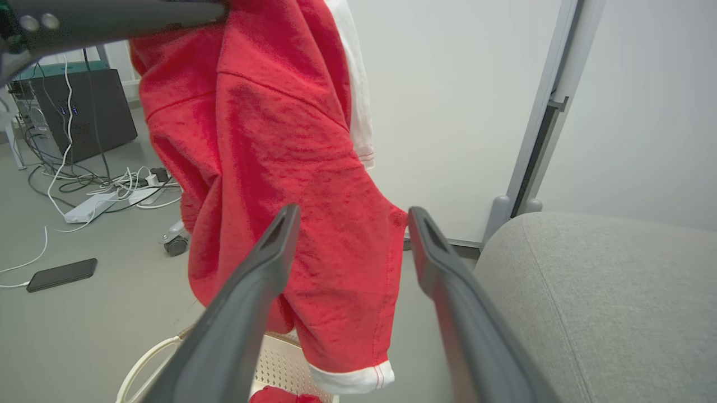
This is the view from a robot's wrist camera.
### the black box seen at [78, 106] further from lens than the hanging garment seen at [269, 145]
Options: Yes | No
Yes

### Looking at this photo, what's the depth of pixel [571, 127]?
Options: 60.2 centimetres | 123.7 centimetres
60.2 centimetres

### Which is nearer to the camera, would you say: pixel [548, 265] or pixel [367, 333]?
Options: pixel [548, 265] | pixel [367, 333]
pixel [367, 333]

